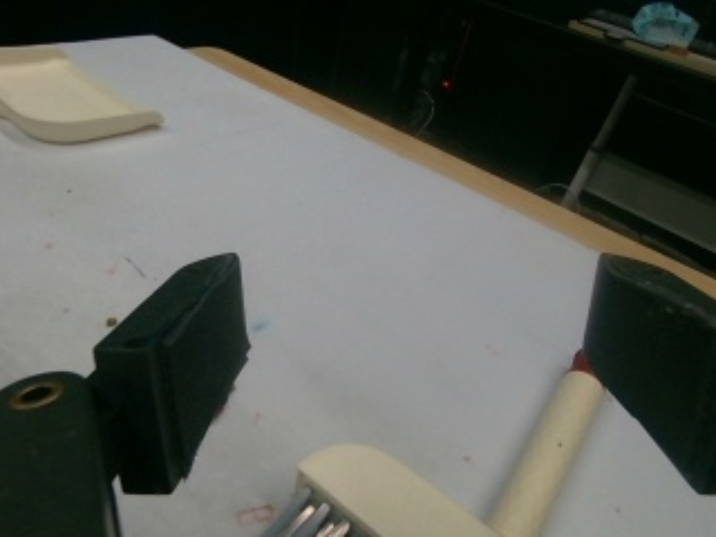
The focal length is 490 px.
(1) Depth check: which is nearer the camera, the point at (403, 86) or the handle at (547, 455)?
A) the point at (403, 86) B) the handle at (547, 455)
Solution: B)
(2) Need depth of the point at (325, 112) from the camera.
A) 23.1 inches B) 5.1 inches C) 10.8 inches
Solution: A)
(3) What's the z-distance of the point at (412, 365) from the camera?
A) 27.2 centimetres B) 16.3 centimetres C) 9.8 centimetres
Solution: A)
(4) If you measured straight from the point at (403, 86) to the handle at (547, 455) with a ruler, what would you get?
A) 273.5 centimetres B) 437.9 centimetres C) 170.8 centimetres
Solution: C)
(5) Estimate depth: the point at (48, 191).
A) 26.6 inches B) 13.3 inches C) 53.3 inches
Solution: B)
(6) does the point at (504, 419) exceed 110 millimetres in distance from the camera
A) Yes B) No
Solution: A)
